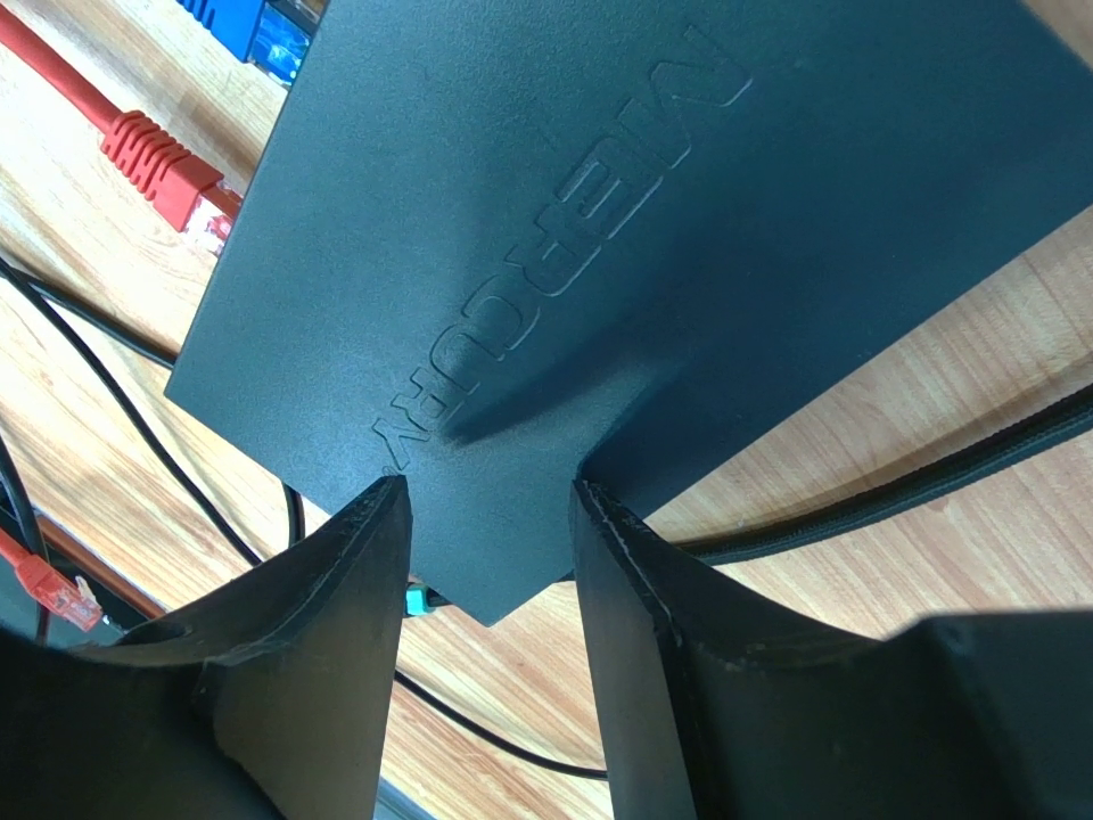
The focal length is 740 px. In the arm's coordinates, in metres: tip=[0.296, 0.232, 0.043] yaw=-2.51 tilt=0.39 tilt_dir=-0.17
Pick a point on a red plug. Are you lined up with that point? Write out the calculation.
Red plug: pixel (170, 160)
Where the gripper would land: (506, 472)
Error right in the picture ≈ -0.073 m
Error up in the picture ≈ 0.057 m
Picture right, in the arm's axes = (cos(yaw), sin(yaw)) = (cos(-2.51), sin(-2.51)) = (-0.807, -0.590)
Picture up, in the arm's axes = (-sin(yaw), cos(yaw)) = (0.590, -0.807)
Move = error right × picture right + error up × picture up = -0.073 × (-0.807, -0.590) + 0.057 × (0.590, -0.807) = (0.093, -0.003) m
New position = tip + move = (0.296, 0.232) + (0.093, -0.003) = (0.389, 0.229) m
Distance to move = √(0.093² + (-0.003)²) = 0.093 m
Lined up (within 0.02 m)? 0.093 ≥ 0.02, so no
